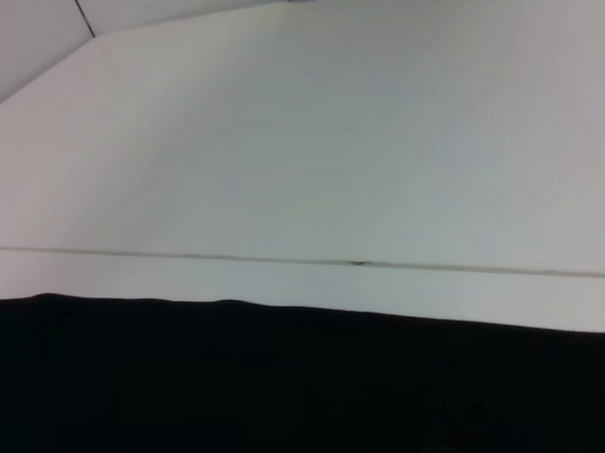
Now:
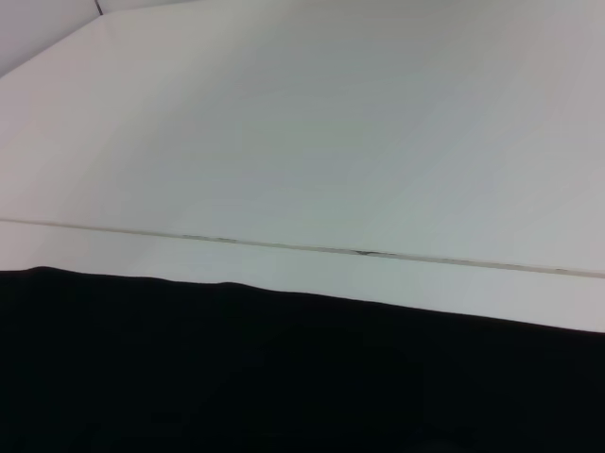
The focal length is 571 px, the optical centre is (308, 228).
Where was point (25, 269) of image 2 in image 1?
[29, 296]
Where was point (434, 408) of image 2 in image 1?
[433, 416]
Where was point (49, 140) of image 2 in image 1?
[48, 165]
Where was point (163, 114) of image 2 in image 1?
[159, 133]
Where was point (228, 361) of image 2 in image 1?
[230, 379]
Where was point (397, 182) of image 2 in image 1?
[391, 190]
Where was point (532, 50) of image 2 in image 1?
[520, 50]
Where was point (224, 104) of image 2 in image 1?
[218, 120]
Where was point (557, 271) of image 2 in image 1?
[551, 272]
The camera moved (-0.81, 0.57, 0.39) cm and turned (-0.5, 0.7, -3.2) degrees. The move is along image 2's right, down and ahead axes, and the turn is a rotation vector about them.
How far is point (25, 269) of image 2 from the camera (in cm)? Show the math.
Same point in image 1: (29, 296)
Lens distortion: small
With the camera's turn undone = (29, 296) rotated by (0.5, -0.7, 3.2) degrees = (17, 275)
Disparity in x = 17 − 25 = -8 px, too small to triangulate
Estimated depth ≈ 44.8 cm
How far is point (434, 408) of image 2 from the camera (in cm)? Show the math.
Same point in image 1: (433, 416)
Lens distortion: small
With the camera's turn undone = (433, 416) rotated by (0.5, -0.7, 3.2) degrees = (415, 416)
Disparity in x = 415 − 434 = -19 px
Pixels from centre = 415 − 308 = 107 px
Depth = (focal length × move right − pixels from centre × move ahead) / disparity = (571 × (-0.81) − 107 × 0.39) / (-19) = (-462.51 − 41.73) / (-19) = -504.24 / (-19) = 26.5 cm
